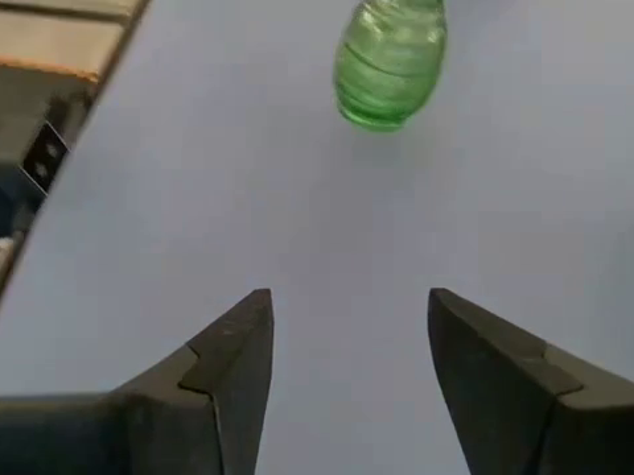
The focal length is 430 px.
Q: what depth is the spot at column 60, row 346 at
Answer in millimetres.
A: 267 millimetres
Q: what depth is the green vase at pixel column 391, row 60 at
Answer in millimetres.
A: 276 millimetres
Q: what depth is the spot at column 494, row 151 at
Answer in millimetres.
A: 363 millimetres
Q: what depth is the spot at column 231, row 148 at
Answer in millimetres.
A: 350 millimetres
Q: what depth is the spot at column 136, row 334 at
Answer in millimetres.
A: 274 millimetres
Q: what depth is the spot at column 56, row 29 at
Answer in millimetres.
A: 1645 millimetres
